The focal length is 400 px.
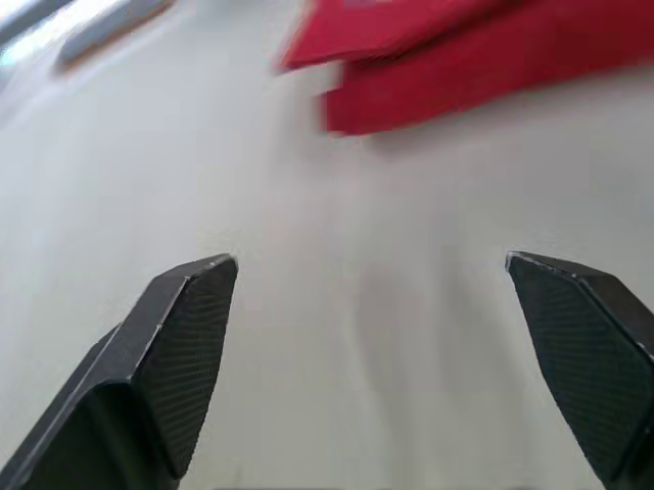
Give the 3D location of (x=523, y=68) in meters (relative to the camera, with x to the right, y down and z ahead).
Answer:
(0.071, -0.065, 0.144)

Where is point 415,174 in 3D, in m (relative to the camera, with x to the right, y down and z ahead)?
(0.033, -0.028, 0.152)

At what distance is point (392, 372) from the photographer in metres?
0.119

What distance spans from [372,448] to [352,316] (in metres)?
0.040

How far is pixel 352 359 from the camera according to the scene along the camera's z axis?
0.413ft

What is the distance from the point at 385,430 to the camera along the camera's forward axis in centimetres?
11.2

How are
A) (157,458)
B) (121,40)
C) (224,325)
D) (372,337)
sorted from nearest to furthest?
(157,458) → (224,325) → (372,337) → (121,40)

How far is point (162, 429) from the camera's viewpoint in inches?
2.41

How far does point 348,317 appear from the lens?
0.439ft

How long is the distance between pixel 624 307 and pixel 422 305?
0.064 m

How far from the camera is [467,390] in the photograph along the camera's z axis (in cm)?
10.7

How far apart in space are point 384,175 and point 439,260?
4.6 cm

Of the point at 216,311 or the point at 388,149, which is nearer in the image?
the point at 216,311

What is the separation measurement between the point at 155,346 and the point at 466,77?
0.140m

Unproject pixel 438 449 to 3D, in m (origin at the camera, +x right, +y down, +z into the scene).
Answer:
(0.029, 0.053, 0.103)

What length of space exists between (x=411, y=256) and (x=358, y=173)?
1.91 inches

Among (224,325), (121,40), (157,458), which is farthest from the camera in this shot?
(121,40)

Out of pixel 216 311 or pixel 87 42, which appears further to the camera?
pixel 87 42

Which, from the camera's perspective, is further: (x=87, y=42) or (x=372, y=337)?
(x=87, y=42)

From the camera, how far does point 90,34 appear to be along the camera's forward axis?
478 mm

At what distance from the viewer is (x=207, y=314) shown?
80mm

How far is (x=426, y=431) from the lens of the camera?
107mm

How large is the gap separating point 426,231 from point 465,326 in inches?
1.45
